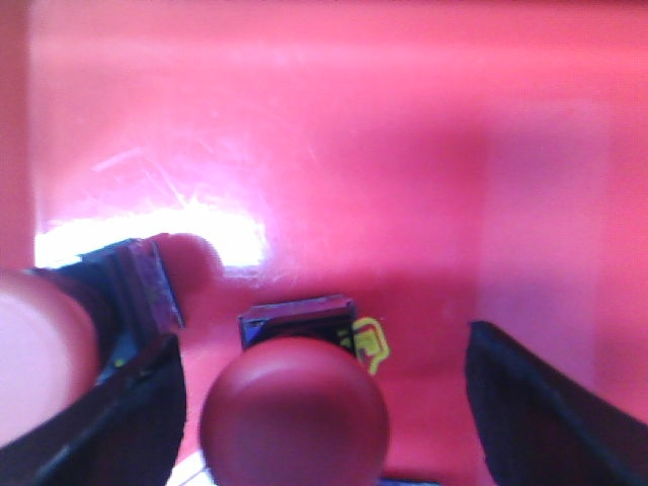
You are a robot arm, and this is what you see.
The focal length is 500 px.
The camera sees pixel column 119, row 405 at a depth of 8.3 cm.
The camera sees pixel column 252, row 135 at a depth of 17.0 cm.
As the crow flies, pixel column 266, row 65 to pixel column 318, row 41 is 1.9 cm.
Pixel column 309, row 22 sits 16.8 cm from the camera.
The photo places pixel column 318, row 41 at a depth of 16.9 cm.
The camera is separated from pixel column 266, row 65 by 16.9 cm.
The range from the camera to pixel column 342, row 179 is 17.2 cm.
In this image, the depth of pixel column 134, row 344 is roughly 13.3 cm.
